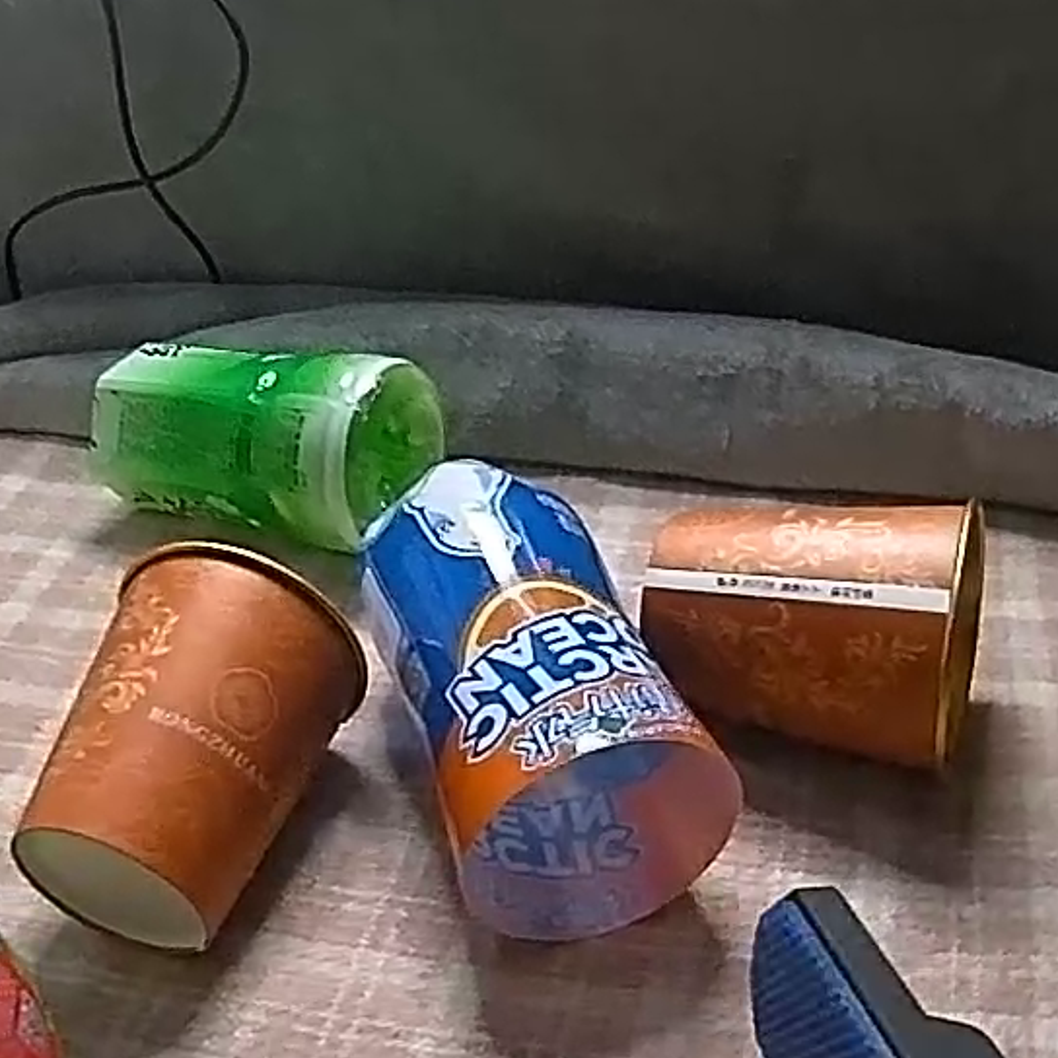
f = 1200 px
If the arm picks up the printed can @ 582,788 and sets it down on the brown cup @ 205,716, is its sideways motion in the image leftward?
yes
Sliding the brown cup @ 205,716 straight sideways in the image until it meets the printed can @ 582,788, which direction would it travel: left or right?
right
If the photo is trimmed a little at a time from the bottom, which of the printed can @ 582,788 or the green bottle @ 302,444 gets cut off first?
the printed can
